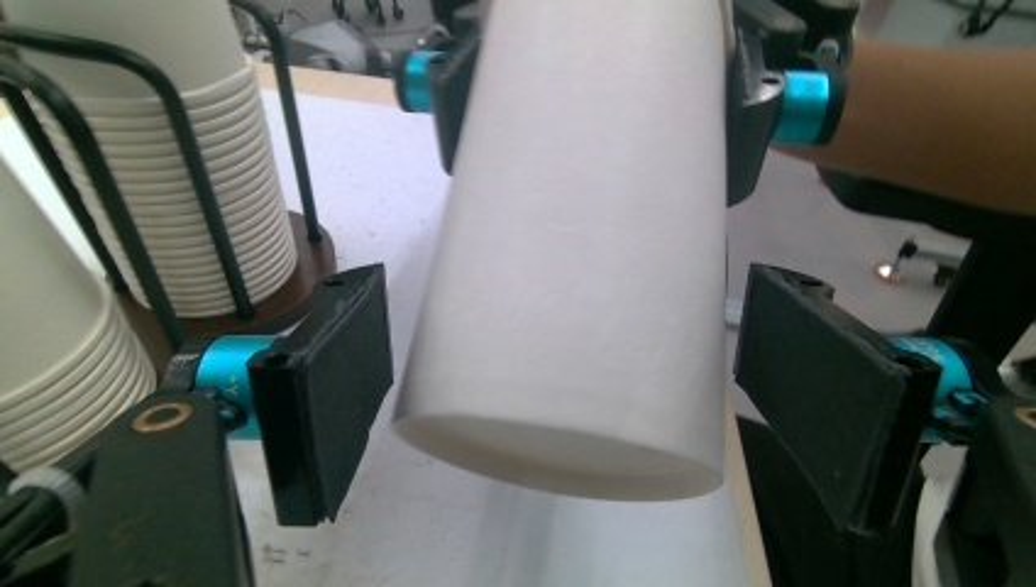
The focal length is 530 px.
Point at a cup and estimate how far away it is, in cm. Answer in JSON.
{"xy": [575, 245], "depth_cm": 9.5}
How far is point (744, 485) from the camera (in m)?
0.22
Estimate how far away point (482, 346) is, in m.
0.09
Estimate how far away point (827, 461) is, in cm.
8.0
